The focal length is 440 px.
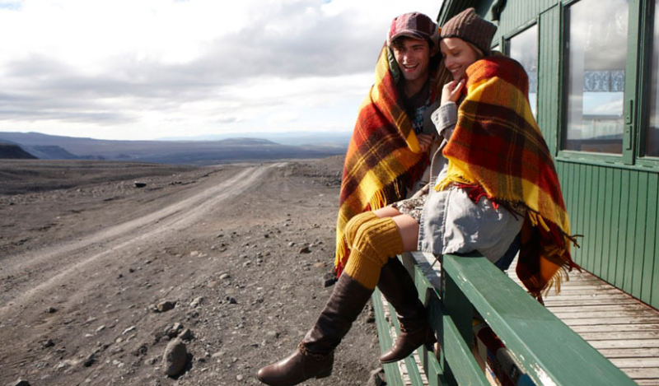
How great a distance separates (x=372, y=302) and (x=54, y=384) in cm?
292

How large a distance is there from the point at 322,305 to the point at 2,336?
326cm

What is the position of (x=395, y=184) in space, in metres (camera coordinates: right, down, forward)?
(0.34, -0.04, 2.25)

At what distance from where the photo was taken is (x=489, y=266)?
1427 millimetres

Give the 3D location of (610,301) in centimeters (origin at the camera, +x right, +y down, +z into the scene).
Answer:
(224, 87, 350)

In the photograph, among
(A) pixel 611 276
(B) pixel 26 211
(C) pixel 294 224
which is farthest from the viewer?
(B) pixel 26 211

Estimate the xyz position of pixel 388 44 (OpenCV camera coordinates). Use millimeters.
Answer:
(302, -761, 2256)

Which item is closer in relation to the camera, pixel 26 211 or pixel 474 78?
pixel 474 78

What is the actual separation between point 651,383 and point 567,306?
1.10m

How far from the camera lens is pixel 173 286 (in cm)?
551

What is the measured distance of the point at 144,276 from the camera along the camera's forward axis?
6.01 metres

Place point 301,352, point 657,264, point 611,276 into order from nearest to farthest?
point 301,352
point 657,264
point 611,276

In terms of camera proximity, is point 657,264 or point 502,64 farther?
point 657,264

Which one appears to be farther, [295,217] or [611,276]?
[295,217]

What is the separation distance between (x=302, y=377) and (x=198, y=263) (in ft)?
15.3

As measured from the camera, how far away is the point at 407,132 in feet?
7.06

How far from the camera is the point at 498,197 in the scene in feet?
5.49

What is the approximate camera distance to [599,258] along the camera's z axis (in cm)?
404

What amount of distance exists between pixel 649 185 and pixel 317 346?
112 inches

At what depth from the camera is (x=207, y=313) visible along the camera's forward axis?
182 inches

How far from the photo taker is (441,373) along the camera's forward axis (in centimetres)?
174

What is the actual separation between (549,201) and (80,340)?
4409 millimetres

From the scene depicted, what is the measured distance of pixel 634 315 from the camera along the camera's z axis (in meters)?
3.21
